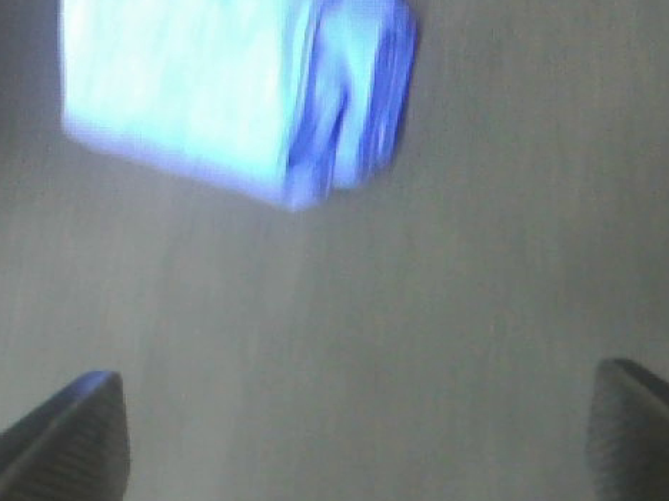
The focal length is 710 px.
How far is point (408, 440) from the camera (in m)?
0.360
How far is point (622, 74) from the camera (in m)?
0.320
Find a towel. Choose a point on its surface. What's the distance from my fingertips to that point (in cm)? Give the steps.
Where the fingertips would meet: at (353, 417), depth ~ 12.0 cm
Towel: at (229, 70), depth ~ 34.5 cm
Ahead = object depth - fingertip depth = 34.5 - 12.0 = 22.5 cm
Right of the fingertips ~ -5.9 cm
Down from the fingertips ~ -10.9 cm
Straight-line distance = sqrt(ahead**2 + right**2 + down**2) = sqrt(22.5**2 + (-5.9)**2 + (-10.9)**2) = 25.7 cm
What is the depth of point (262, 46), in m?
0.339
